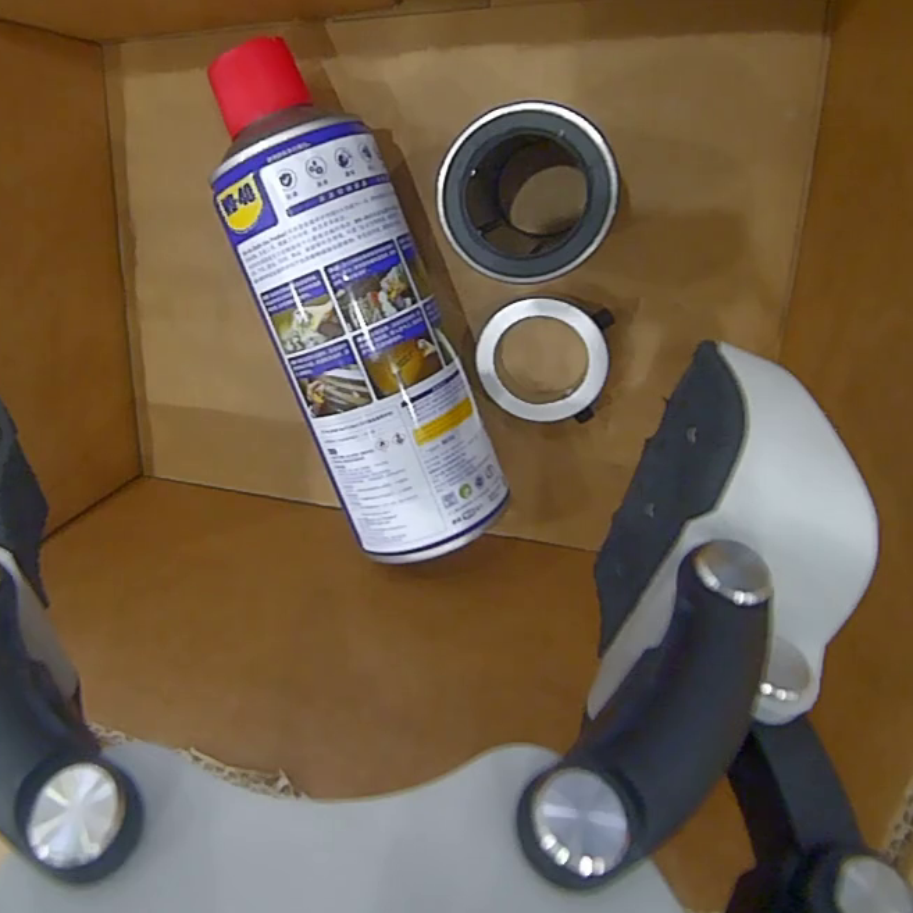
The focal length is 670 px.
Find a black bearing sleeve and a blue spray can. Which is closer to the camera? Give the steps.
Black bearing sleeve: pixel (523, 192), depth: about 25.5 cm
Blue spray can: pixel (353, 309), depth: about 22.8 cm
Depths: 22.8 < 25.5
Closer: blue spray can
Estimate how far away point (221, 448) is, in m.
0.340
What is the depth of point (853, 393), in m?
0.172
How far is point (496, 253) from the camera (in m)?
0.202
